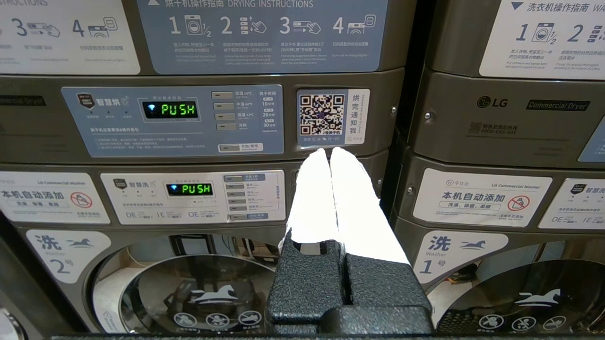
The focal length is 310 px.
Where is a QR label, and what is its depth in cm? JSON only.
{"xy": [323, 114], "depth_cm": 43.6}
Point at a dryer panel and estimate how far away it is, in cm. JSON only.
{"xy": [173, 121], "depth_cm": 42.1}
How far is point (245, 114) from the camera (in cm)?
42.2
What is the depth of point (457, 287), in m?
0.634
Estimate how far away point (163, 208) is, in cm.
50.8
